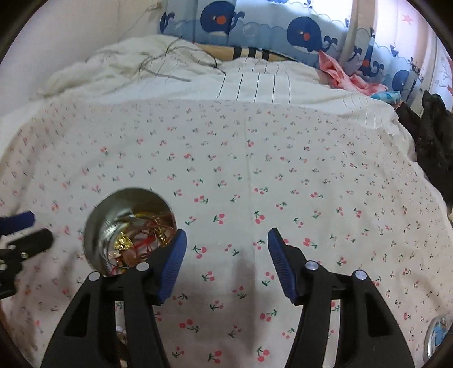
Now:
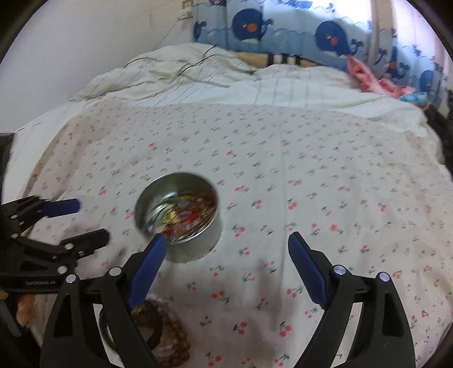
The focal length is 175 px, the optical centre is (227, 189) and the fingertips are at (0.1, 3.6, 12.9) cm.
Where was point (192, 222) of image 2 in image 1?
[149, 246]
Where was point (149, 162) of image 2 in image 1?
[102, 170]
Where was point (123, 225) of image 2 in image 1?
[76, 247]
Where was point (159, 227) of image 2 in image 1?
[112, 252]
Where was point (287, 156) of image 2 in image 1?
[252, 159]
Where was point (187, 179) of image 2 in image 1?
[141, 196]
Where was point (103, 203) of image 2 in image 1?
[55, 220]
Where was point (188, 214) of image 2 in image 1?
[143, 237]
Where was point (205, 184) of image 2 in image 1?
[160, 201]
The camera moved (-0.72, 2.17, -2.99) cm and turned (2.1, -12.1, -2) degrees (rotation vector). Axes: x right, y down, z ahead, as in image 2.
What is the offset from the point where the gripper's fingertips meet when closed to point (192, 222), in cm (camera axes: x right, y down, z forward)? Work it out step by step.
Match in image 1: (149, 246)
Lens distortion: too large to triangulate
Estimated depth ≈ 20.3 cm
Right of the camera = (x - centre x) * depth / focal length = (192 - 227) * 20.3 / 175 = -4.1 cm
Down from the camera = (y - centre y) * depth / focal length = (222 - 189) * 20.3 / 175 = 3.8 cm
Offset = (right, down, depth) - fingertips = (-4.1, 3.8, 20.3) - (0.1, 3.6, 12.9) = (-4.2, 0.2, 7.4) cm
Between the fingers? no
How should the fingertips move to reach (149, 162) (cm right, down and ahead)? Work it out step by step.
Match in image 1: (102, 170)
Lens distortion: too large to triangulate
Estimated depth ≈ 29.7 cm
Right of the camera ≈ -14.3 cm
Down from the camera ≈ -5.0 cm
Offset = (right, down, depth) - fingertips = (-14.3, -5.0, 29.7) - (0.1, 3.6, 12.9) = (-14.4, -8.6, 16.8) cm
Between the fingers? no
